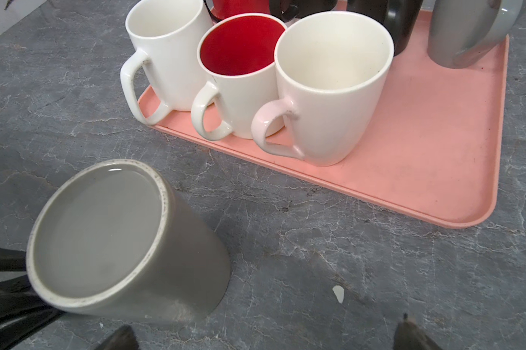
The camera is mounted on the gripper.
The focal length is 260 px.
Which of the image's two halves, left or right, should you print if you want the mug at (110, 242) in the print? left
Would it be wrong to say the part of the pink tray at (424, 151) is in the right half of the picture? no
From the camera's point of view, which way should the gripper move to get away from the mug at (110, 242), left or right? right
